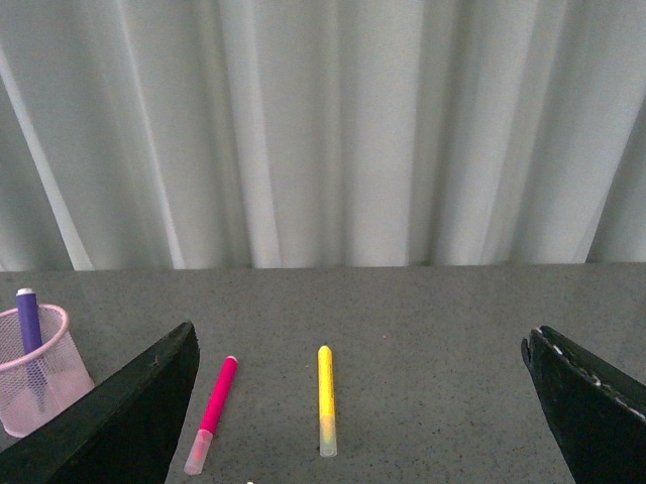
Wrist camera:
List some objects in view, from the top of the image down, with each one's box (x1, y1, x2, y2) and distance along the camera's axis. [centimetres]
- purple marker: [16, 288, 42, 355]; 37.1 cm
- pink mesh cup: [0, 305, 94, 438]; 35.2 cm
- yellow marker: [318, 346, 337, 457]; 36.4 cm
- pink marker: [184, 356, 237, 475]; 34.8 cm

